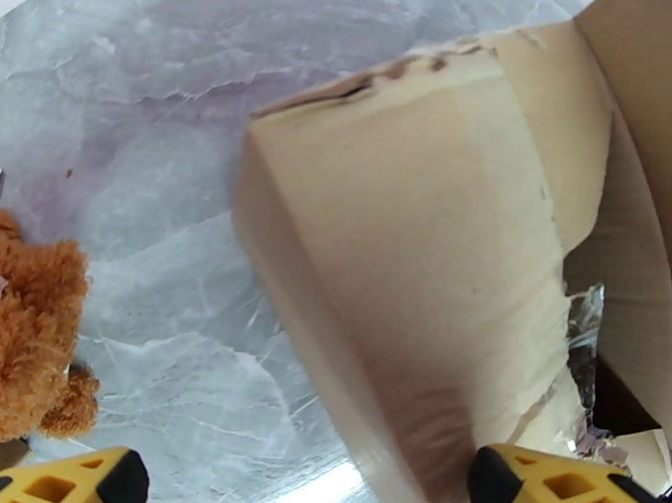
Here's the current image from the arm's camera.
The soft toy @ (10, 295) is located 13.9 cm from the end effector's fingertips.
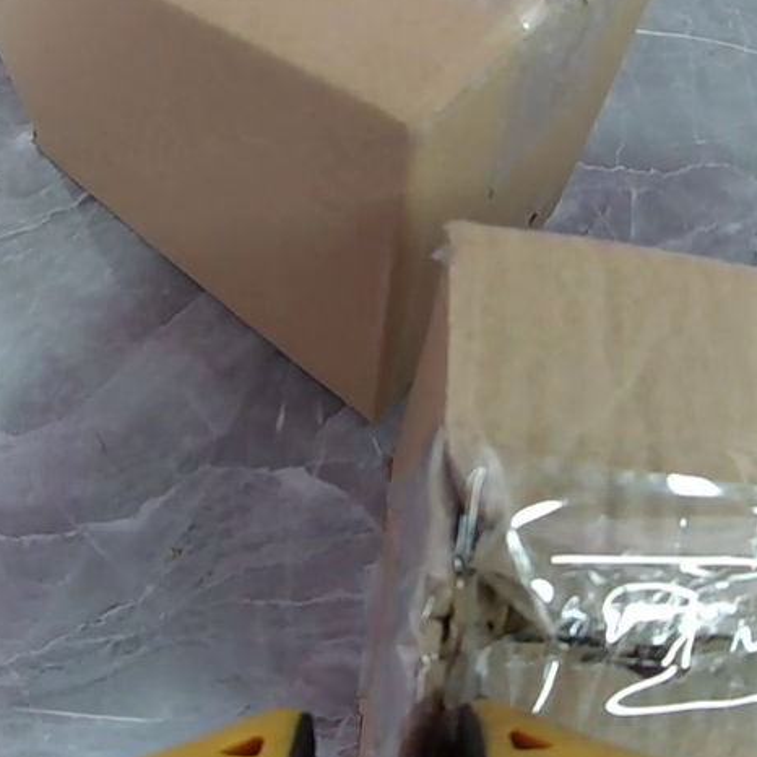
The box @ (291, 78) is located 11.4 cm from the end effector's fingertips.
